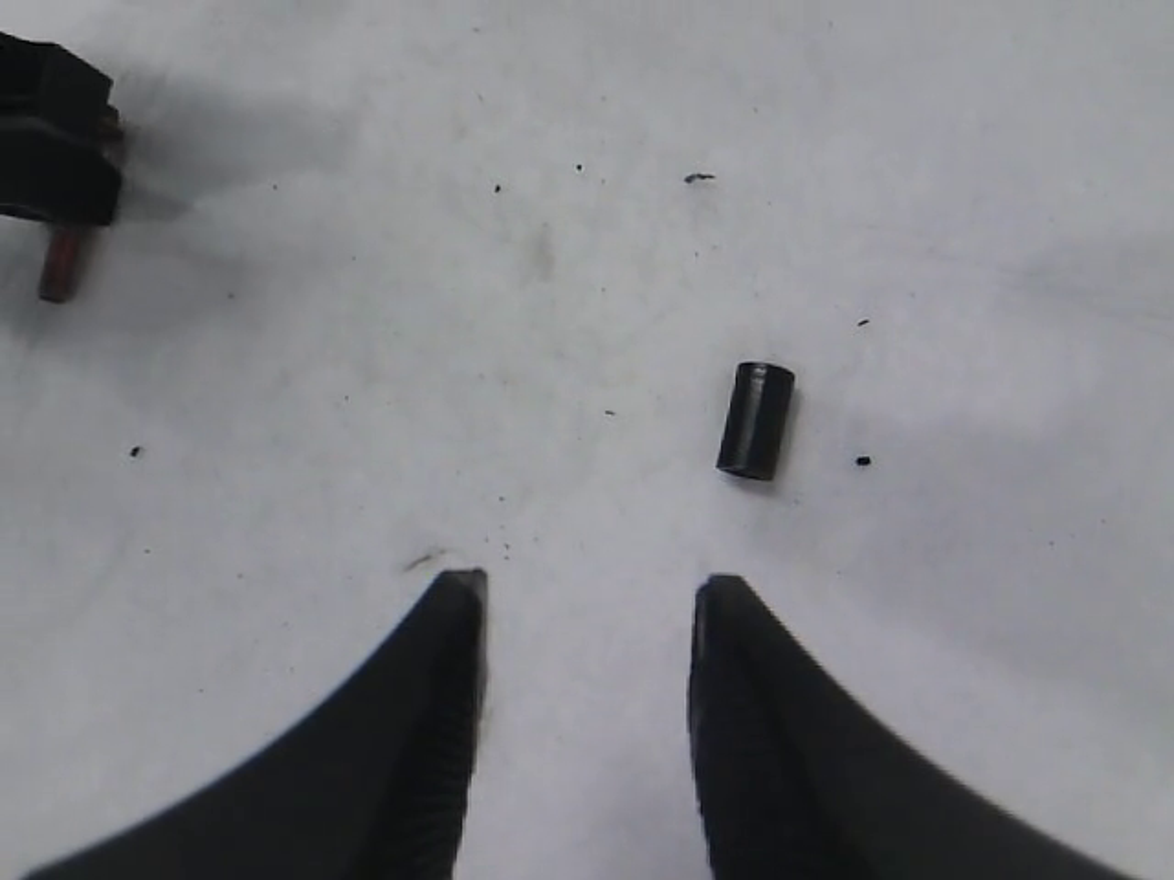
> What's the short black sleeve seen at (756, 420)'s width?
2 cm.
